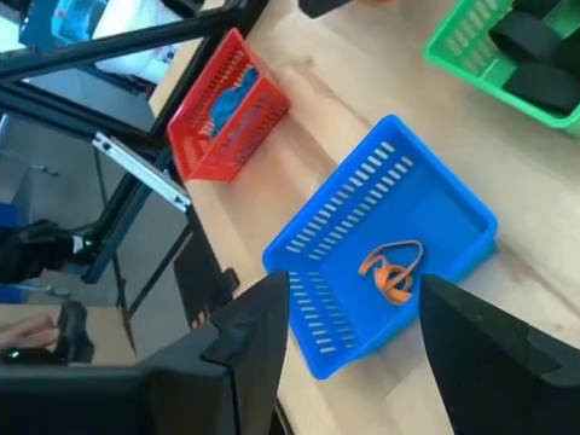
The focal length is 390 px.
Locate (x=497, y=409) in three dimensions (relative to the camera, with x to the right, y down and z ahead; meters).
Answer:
(0.036, 0.034, 0.065)

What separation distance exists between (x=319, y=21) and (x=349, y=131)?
157 millimetres

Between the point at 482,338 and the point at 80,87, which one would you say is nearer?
the point at 482,338

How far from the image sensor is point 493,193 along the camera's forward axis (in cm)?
25.5

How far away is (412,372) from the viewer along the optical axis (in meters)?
0.268

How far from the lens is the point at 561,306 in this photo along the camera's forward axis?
0.700ft

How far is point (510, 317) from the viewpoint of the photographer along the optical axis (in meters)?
0.076

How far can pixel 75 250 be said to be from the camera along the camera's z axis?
670 millimetres

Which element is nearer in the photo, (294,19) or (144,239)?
(294,19)

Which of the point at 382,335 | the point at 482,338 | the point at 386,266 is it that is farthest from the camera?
the point at 386,266

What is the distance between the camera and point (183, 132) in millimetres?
510

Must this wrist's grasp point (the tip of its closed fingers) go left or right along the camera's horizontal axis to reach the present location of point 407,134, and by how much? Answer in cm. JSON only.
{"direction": "right", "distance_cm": 5.7}

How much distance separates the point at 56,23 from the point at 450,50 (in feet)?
8.062

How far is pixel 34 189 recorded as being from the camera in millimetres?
4225

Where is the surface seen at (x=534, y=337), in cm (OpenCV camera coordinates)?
(4.4, 2.2, 6.6)

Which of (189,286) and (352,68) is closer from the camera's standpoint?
(352,68)

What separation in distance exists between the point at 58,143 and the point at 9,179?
56.7 cm

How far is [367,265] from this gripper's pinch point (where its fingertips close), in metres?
0.204

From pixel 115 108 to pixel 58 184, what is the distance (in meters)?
1.088

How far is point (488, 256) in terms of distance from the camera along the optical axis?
9.77 inches

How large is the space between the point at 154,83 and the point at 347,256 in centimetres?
233.2

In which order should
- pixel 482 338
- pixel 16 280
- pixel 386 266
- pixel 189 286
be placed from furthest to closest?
pixel 189 286 → pixel 16 280 → pixel 386 266 → pixel 482 338

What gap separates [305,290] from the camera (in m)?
0.314

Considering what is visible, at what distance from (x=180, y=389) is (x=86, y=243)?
0.718 meters

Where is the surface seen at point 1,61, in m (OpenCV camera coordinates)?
(-0.314, -0.171, 0.452)

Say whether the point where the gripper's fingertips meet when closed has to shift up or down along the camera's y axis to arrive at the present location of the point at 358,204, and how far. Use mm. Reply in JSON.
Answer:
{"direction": "up", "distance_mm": 29}

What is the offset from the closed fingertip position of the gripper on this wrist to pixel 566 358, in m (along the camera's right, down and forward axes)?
(0.025, 0.003, -0.049)
